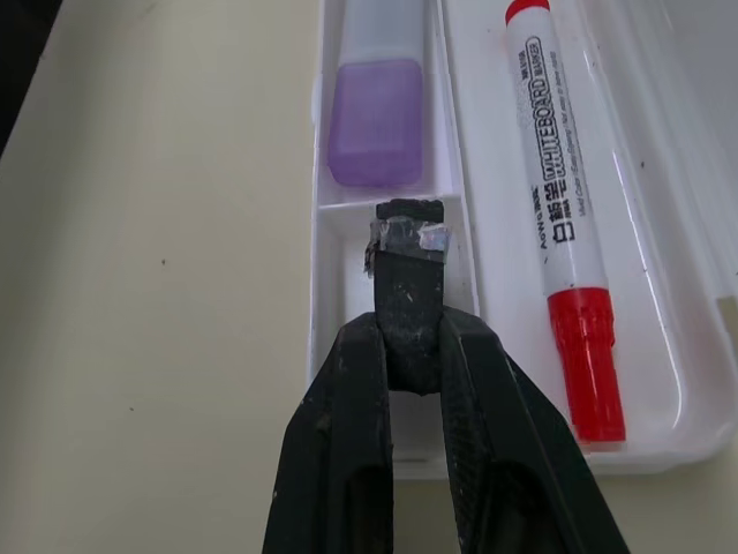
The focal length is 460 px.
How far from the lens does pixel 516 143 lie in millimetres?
129

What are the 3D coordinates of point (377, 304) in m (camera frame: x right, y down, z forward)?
(0.003, 0.006, 0.097)

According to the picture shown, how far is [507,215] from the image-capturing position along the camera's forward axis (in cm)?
12.2

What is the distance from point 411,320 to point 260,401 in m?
0.049

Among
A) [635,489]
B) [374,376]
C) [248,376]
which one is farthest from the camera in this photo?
[248,376]

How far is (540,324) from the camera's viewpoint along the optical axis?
0.366ft

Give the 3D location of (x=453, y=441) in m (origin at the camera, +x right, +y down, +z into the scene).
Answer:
(0.015, 0.027, 0.076)

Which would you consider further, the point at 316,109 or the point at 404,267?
the point at 316,109

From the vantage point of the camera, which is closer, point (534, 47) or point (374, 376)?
point (374, 376)

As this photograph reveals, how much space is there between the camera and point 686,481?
3.82 inches

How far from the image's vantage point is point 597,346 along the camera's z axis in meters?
0.102

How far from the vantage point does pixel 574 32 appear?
14.2 cm

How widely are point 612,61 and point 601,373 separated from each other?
3.71 inches

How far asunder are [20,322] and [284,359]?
87mm

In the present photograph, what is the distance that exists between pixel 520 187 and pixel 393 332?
2.36 inches

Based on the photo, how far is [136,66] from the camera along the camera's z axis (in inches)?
6.84

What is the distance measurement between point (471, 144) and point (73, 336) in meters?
0.130

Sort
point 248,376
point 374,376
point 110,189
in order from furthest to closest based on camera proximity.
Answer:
point 110,189
point 248,376
point 374,376

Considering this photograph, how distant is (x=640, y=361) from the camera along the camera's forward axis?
4.16 inches

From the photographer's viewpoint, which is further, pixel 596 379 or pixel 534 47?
pixel 534 47

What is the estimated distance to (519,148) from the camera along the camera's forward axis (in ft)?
0.421

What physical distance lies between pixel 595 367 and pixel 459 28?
11.5cm

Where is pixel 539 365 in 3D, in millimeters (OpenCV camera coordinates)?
(42, 21, 108)
